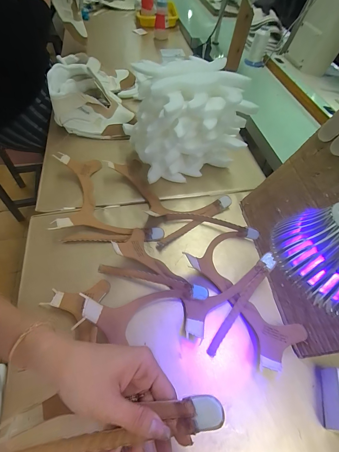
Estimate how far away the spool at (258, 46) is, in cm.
85.0
